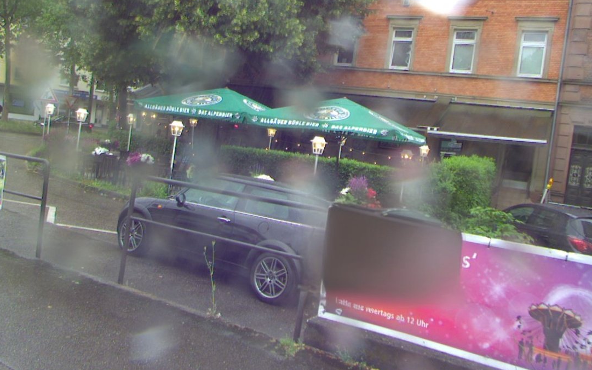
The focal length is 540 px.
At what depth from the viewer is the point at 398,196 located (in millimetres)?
18435

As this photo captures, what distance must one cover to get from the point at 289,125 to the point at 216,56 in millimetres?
7892

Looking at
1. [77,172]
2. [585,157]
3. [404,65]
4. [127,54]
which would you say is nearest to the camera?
[77,172]

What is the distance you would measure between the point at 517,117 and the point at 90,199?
17.1 m

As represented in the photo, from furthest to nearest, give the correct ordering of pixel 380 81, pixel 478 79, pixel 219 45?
pixel 380 81 → pixel 478 79 → pixel 219 45

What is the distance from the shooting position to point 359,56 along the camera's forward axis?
26.3 meters

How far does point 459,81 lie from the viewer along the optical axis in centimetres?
2438

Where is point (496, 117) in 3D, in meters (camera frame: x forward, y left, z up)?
(22.85, -8.29, 2.70)

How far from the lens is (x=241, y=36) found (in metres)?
18.2

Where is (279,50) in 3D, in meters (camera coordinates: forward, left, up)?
(19.73, 0.62, 4.77)

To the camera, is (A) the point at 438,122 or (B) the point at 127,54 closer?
(B) the point at 127,54

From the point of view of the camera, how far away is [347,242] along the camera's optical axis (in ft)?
24.0

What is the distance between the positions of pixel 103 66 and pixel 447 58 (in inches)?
588

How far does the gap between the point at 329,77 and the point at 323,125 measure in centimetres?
1403

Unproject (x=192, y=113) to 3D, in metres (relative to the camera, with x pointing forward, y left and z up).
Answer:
(15.41, 3.02, 2.01)

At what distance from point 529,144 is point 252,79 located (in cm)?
1240

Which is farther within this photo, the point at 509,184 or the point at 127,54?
the point at 509,184

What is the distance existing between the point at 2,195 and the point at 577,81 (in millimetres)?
22250

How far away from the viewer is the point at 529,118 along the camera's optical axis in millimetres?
22381

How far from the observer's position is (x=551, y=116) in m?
22.4

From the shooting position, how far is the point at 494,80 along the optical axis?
23783 mm

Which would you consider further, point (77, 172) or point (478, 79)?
point (478, 79)

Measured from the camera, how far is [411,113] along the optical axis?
24.1m
